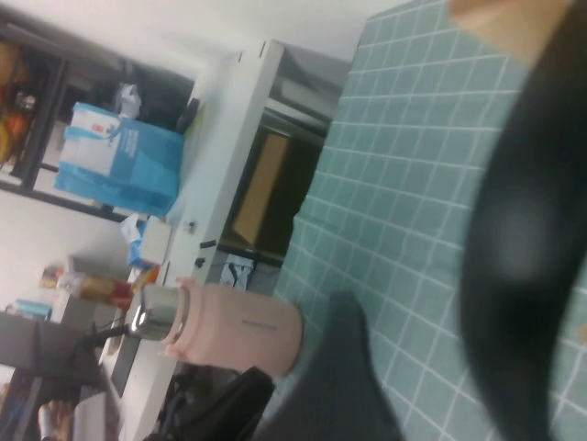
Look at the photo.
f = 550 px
**Estimate the distance from the camera to the pink bottle at pixel (229, 335).
[A] 144 centimeters
[B] 74 centimeters
[C] 38 centimeters
[D] 280 centimeters**
[B]

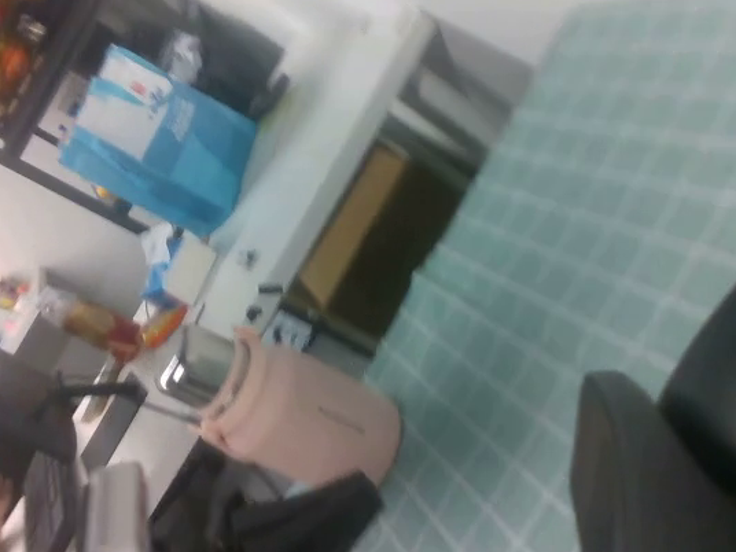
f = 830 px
**Estimate the distance from the camera to the pink appliance at pixel (305, 415).
[A] 75 centimeters
[B] 110 centimeters**
[A]

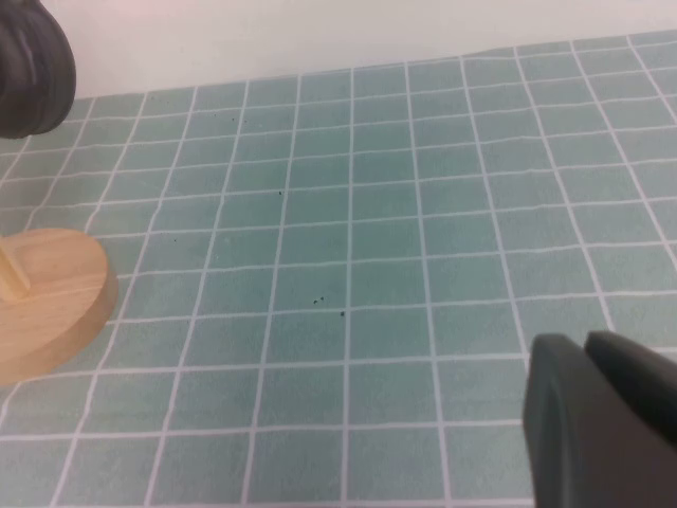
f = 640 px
**Estimate the distance from the camera to pixel (468, 39).
[A] 28 centimeters
[B] 59 centimeters**
[B]

